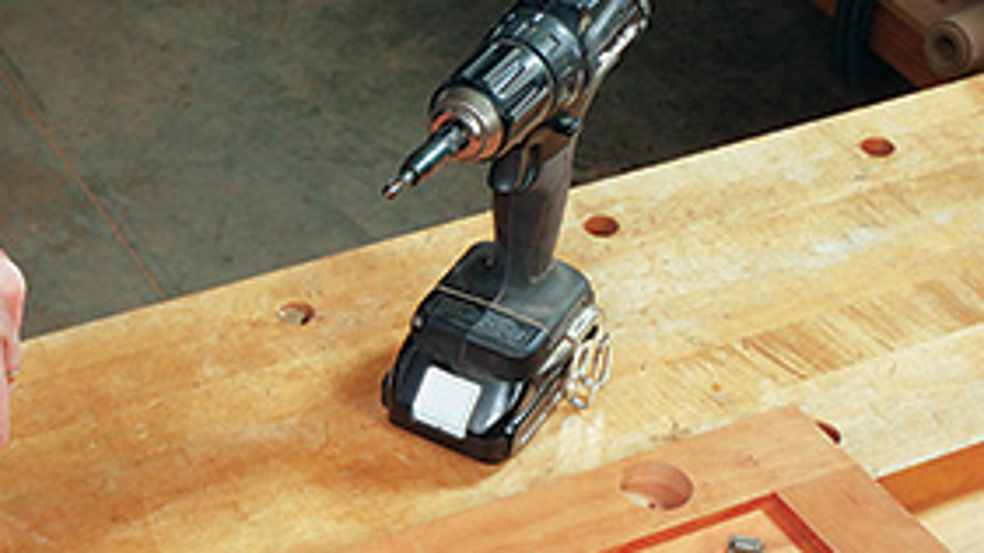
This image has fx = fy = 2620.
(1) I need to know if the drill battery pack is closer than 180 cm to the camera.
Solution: Yes
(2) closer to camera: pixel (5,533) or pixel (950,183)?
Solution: pixel (5,533)
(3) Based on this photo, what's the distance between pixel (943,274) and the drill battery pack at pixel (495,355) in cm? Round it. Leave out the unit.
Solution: 31
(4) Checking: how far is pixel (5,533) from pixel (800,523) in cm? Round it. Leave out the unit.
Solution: 40
